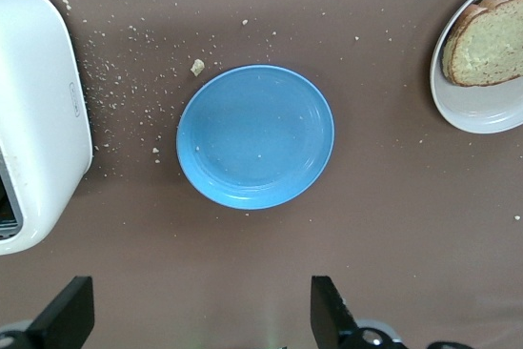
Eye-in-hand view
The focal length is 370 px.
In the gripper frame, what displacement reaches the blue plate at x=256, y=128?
4.8cm to the right, then 5.5cm up, then 31.4cm forward.
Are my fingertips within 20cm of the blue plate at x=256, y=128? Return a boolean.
False
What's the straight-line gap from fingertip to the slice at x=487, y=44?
44.6cm.
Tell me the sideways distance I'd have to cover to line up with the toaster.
16.0cm to the left.
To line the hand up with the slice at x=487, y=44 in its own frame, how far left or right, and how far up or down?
31.3cm to the right, then 15.5cm up.
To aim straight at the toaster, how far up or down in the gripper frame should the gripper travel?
7.7cm up.
